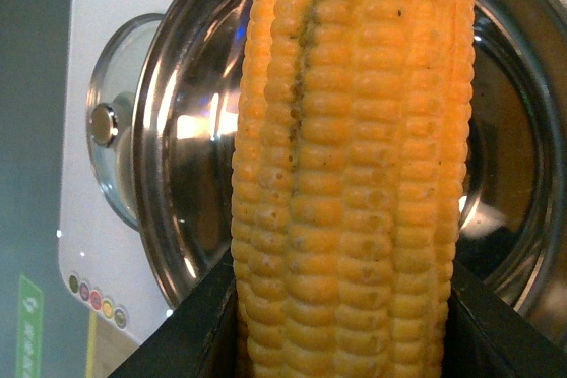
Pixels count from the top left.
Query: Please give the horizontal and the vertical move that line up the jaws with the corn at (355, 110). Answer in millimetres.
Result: right 1, up 42
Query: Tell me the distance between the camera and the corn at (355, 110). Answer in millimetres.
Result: 67
